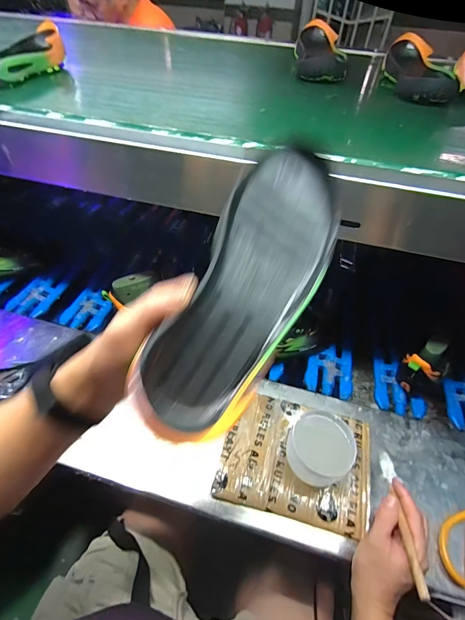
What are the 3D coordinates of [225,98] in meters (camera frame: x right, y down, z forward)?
(-0.011, -0.350, 0.529)

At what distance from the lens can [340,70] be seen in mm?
590

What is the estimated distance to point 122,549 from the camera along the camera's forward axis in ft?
1.801

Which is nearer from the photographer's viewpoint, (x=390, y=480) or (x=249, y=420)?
(x=390, y=480)

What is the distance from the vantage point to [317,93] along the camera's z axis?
570 mm

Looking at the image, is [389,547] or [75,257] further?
[75,257]

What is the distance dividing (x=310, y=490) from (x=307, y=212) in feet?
1.396

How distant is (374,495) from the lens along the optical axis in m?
0.487

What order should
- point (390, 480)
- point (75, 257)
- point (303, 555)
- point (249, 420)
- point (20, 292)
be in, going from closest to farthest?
point (390, 480)
point (249, 420)
point (303, 555)
point (20, 292)
point (75, 257)

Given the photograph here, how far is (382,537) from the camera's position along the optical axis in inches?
15.61

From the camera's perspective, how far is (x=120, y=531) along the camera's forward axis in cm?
56.8

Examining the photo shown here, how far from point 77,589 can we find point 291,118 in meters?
0.781

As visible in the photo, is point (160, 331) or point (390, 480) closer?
point (160, 331)

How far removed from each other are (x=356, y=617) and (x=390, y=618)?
0.126ft

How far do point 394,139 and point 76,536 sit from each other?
1224 mm

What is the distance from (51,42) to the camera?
591mm

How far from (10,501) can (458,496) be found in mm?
616

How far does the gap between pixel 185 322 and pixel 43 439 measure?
7.15 inches

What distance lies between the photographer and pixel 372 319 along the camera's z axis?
83.4 cm

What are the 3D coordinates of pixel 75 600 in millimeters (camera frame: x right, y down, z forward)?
(-232, 431, 473)

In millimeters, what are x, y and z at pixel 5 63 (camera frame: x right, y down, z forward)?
(-372, -403, 523)

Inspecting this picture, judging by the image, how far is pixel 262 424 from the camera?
0.552m

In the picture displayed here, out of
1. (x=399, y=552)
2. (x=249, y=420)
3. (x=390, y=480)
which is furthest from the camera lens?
(x=249, y=420)
